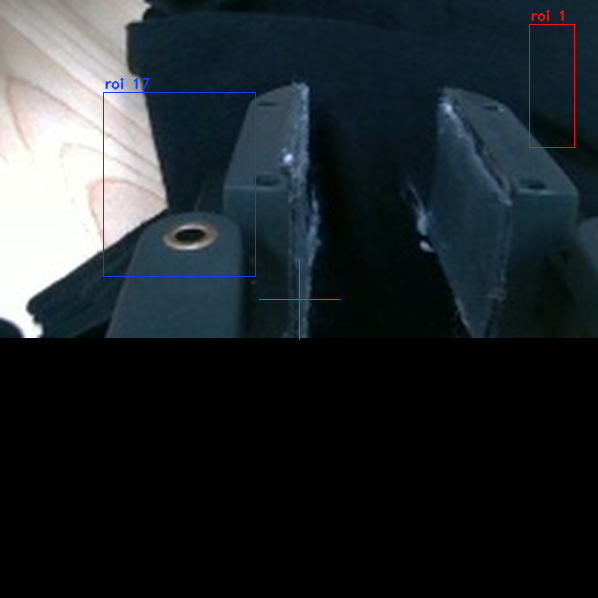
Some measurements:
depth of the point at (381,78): 15.5 cm
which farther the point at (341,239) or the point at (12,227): the point at (12,227)
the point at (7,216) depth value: 15.7 cm
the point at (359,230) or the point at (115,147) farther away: the point at (115,147)
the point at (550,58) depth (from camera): 16.4 cm
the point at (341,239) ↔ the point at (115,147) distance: 6.9 cm
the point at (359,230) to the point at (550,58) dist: 7.8 cm
